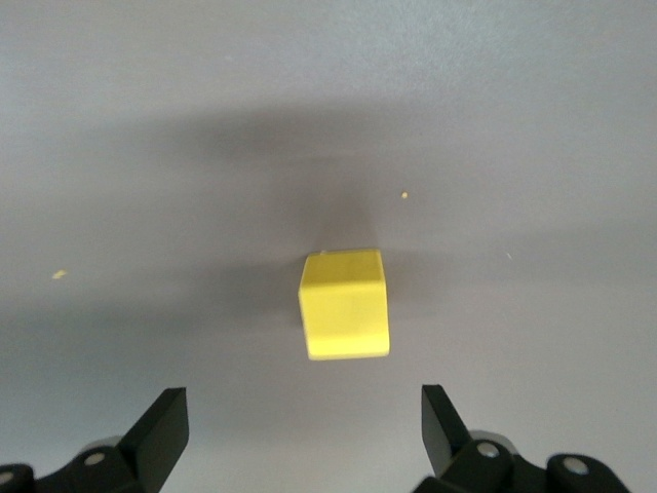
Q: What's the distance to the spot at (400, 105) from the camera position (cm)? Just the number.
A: 23.1
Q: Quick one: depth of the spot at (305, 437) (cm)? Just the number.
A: 33.7
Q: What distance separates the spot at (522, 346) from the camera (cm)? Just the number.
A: 29.1
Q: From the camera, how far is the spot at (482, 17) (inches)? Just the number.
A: 8.3
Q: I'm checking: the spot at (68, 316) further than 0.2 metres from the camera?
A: Yep.
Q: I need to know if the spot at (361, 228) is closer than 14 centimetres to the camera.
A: Nope.
